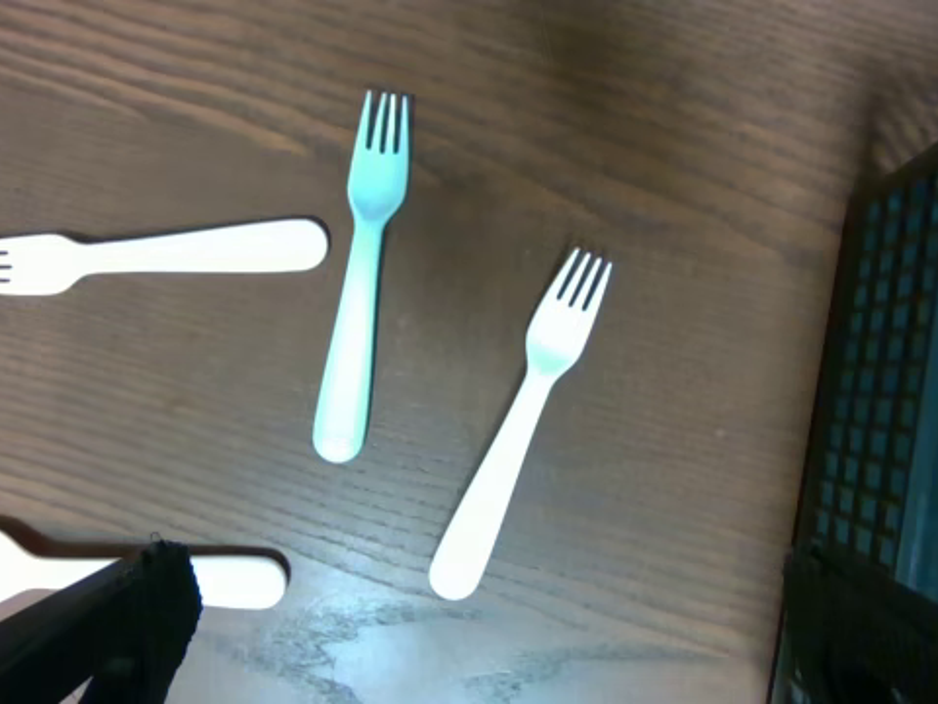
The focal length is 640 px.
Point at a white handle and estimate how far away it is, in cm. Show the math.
Pixel: (468, 544)
Opposite edges: (446, 596), (534, 375)
Span in the image = sqrt((534 - 446)**2 + (596 - 375)**2) = 238 px
Physical span ~ 10.5 cm
Distance = focal length * physical span / span in the image = 640 * 10.5 / 238 = 28.2 cm
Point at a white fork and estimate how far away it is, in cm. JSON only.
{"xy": [34, 264], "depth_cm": 27.4}
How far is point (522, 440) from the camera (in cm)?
28.2
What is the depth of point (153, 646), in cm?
8.7
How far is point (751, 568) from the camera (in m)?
0.29
